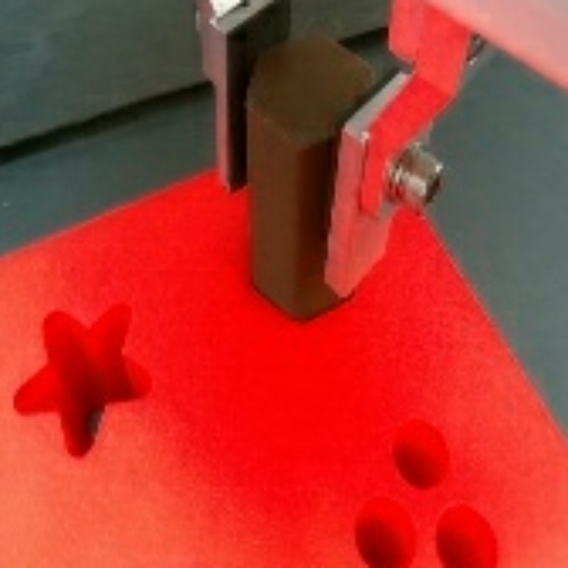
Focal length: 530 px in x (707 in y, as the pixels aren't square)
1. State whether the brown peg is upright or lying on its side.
The brown peg is upright.
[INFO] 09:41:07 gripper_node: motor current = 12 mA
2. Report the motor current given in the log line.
12 mA
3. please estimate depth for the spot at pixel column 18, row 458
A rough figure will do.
Roughly 0.14 meters
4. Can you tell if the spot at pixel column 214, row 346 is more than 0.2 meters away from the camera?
No
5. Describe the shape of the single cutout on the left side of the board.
It is shaped like a five-pointed star with rounded tips.
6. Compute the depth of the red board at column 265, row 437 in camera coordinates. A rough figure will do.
Roughly 0.14 meters
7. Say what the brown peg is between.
Between the two gripper jaws.
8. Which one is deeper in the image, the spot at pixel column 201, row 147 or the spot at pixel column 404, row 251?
The spot at pixel column 201, row 147
